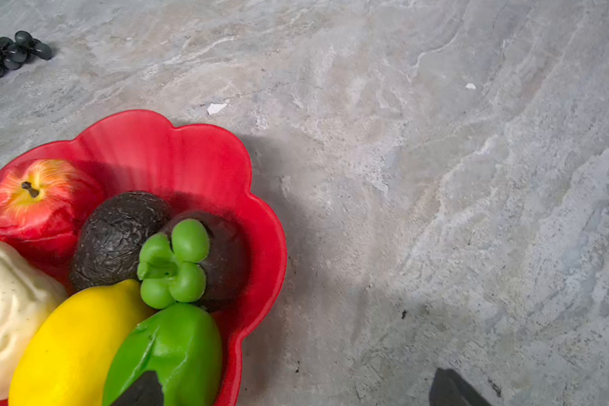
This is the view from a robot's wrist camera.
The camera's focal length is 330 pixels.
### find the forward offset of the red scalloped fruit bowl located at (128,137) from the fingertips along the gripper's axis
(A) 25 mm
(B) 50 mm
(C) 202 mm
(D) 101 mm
(C)

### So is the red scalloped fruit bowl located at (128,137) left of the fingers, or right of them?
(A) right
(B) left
(B)

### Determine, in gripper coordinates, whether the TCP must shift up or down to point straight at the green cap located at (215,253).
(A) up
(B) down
(B)

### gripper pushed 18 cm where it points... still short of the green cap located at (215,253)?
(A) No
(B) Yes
(A)

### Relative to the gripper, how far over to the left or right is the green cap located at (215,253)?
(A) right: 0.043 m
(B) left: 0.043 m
(B)

